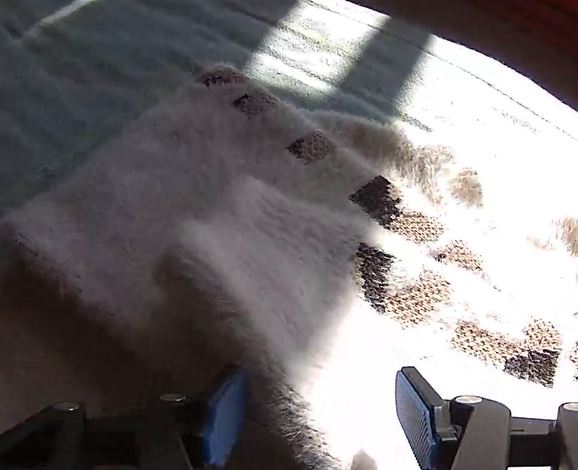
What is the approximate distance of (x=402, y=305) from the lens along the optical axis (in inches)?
8.60

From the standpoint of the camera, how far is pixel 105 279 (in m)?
0.21

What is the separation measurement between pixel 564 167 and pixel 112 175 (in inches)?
12.49

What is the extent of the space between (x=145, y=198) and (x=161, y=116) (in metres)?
0.06

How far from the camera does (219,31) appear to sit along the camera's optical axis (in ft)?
1.32

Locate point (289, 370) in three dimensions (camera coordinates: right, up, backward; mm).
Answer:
(0, -53, -188)

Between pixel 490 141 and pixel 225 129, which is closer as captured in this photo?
pixel 225 129

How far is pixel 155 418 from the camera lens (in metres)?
0.09

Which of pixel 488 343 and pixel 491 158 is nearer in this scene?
pixel 488 343

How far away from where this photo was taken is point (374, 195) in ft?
0.87

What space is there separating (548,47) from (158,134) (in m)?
0.42

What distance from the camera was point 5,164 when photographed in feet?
0.94

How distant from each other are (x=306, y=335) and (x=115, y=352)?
0.09m

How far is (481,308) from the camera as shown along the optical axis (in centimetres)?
22.1

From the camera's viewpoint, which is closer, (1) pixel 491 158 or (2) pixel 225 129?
(2) pixel 225 129

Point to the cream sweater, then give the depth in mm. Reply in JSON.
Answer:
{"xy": [274, 233], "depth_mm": 241}

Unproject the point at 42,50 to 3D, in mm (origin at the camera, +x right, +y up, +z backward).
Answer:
(-216, 162, -369)

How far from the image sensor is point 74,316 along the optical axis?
211 millimetres
